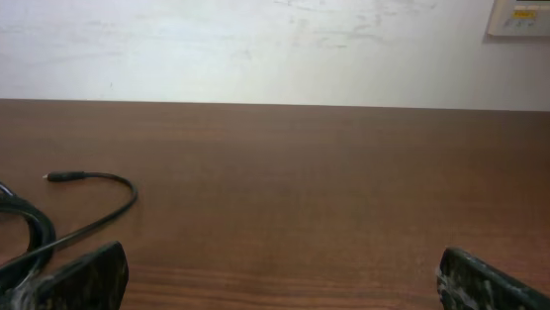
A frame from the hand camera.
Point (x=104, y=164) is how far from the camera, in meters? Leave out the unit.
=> 0.45
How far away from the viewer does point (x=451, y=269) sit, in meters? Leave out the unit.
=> 0.09
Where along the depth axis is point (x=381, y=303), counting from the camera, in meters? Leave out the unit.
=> 0.27
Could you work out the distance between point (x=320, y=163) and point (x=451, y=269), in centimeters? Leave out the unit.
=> 36
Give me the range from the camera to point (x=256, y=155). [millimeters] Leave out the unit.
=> 474
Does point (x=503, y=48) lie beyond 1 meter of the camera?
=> no
